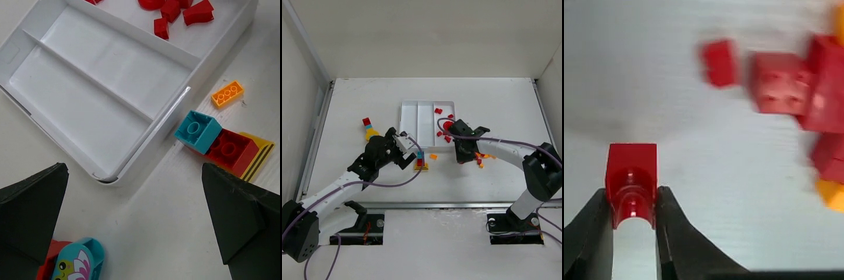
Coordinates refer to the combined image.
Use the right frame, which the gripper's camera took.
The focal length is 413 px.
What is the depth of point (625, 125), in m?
0.164
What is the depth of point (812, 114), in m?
0.143
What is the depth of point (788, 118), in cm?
16.3
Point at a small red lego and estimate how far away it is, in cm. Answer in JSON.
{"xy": [631, 179], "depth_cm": 13.8}
